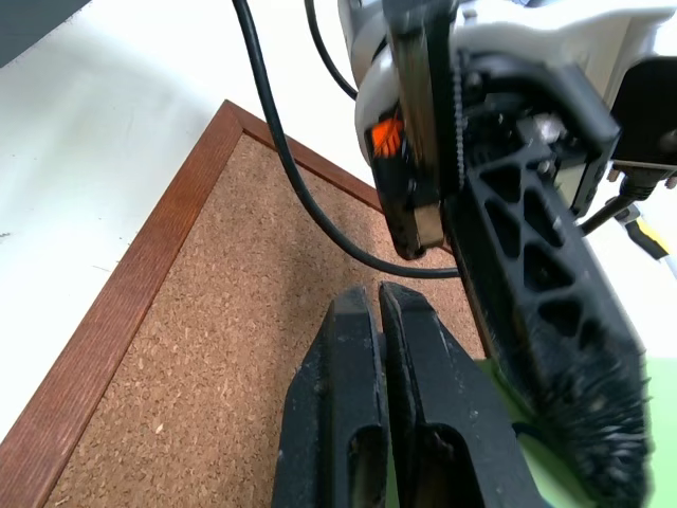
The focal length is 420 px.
Q1. What's the camera depth reading for the spot at 68,330, in mm? Leave out the unit.
A1. 136

Q2. Compared to the spot at 435,173, how much farther from the lens is the spot at 234,409, in mm? Leave out the unit.
A2. 44

Q3. From the camera, how far is the spot at 401,272, in mm? Leave out the unit.
A3. 240

Q4. Does the camera see the spot at 126,121 at a greater distance than the spot at 410,253? Yes or no?
A4. yes

Q5. How far back from the lens is the spot at 456,215, in mm? Leave out the unit.
A5. 109

